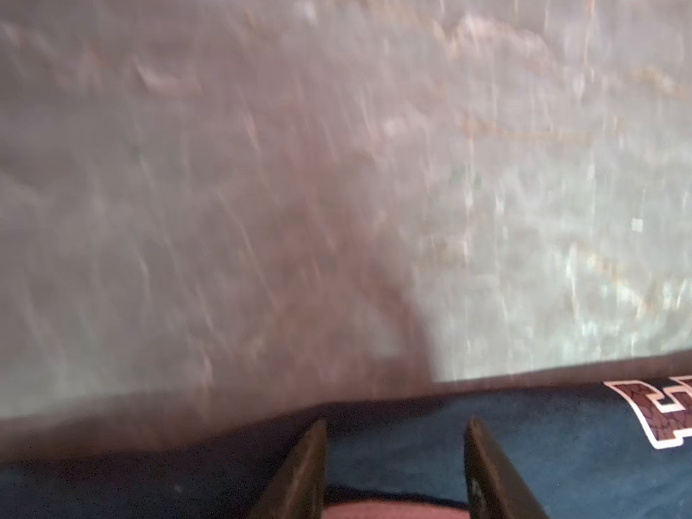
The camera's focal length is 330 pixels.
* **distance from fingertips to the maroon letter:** 0.124 m
